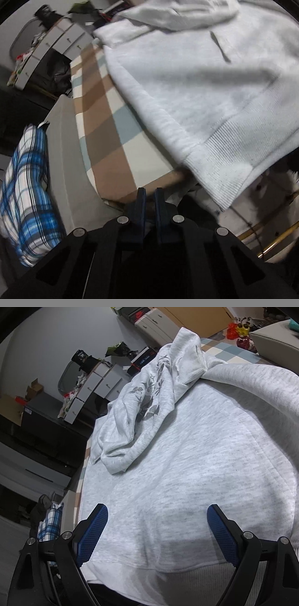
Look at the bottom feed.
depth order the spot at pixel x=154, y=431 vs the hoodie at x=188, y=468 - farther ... the spot at pixel x=154, y=431
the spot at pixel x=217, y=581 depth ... 7.4 cm
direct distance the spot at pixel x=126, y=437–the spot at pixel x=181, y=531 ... 20.7 cm
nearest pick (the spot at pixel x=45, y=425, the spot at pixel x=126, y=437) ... the spot at pixel x=126, y=437
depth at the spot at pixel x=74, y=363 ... 131.9 cm
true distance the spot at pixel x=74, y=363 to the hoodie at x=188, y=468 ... 195.2 cm
